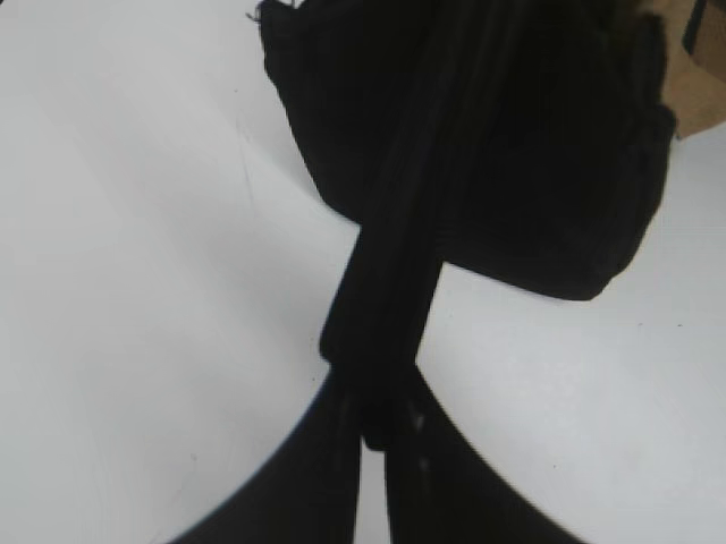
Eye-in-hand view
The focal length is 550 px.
The estimated depth of the surface at x=119, y=517 from the camera is 33.3 centimeters.
The surface at x=119, y=517 and the surface at x=246, y=384 sit about 11.1 centimeters from each other.
The vector from the surface at x=209, y=374 to the surface at x=673, y=339 has a length of 25.2 centimeters.
The nearer to the camera, of the surface at x=209, y=374 and the surface at x=673, y=339, is the surface at x=673, y=339.
